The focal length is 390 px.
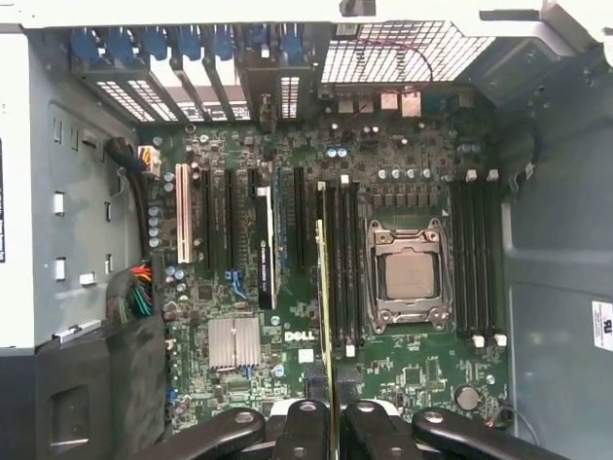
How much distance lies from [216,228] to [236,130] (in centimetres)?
9.0

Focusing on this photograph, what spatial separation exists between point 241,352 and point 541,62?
31.1 centimetres

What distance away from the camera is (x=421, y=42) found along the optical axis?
0.257 meters

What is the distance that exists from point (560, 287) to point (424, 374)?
137mm

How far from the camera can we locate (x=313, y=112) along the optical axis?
1.155 feet

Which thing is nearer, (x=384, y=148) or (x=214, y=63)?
(x=214, y=63)

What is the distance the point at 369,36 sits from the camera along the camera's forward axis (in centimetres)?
24.7

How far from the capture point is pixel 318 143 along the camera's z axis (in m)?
0.353

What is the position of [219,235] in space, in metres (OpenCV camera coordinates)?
(-0.078, 0.005, 0.345)

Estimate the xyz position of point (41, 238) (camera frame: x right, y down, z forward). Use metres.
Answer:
(-0.143, 0.005, 0.206)

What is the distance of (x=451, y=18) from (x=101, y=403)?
0.292m

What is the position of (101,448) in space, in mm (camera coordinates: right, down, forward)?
(-118, 126, 217)

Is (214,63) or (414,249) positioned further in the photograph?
(414,249)

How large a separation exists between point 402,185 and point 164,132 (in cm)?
22.0

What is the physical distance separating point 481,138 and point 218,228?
257 millimetres

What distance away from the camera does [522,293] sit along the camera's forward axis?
331 mm

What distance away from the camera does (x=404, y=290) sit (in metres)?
0.344

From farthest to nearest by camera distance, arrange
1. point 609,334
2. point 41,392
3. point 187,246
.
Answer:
point 187,246 → point 609,334 → point 41,392

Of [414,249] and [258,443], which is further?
[414,249]

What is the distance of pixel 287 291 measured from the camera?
346mm

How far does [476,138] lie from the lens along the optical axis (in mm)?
361

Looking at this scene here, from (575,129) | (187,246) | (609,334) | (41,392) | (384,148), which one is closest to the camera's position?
(41,392)

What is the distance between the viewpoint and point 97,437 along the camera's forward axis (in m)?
0.215
